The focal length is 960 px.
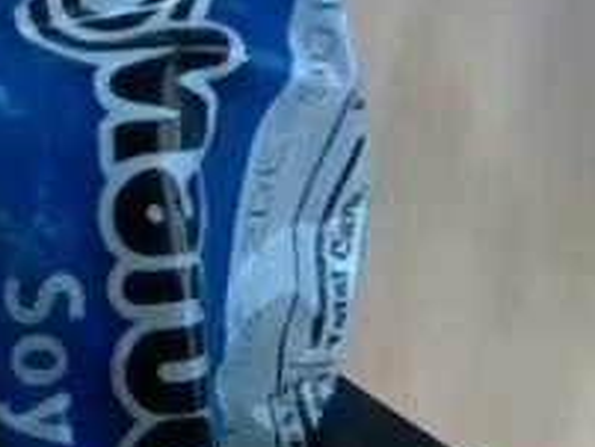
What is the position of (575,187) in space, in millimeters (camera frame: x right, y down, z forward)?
(75, -10, 296)

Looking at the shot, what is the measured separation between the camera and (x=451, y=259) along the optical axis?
0.897ft

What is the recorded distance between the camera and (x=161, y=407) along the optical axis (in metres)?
0.062

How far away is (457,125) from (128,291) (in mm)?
235

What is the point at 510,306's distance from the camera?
0.276m

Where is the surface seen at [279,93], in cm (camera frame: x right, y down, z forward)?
(-0.2, -0.9, 6.8)

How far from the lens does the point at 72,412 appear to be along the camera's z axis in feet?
0.198

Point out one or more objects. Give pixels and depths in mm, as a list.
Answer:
- yellow-blue packet [164,155]: 61 mm

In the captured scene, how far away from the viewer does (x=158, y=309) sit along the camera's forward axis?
2.41 inches

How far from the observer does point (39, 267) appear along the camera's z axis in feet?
0.194

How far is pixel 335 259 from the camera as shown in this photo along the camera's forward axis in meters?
0.075

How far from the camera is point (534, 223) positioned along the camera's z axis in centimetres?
28.7
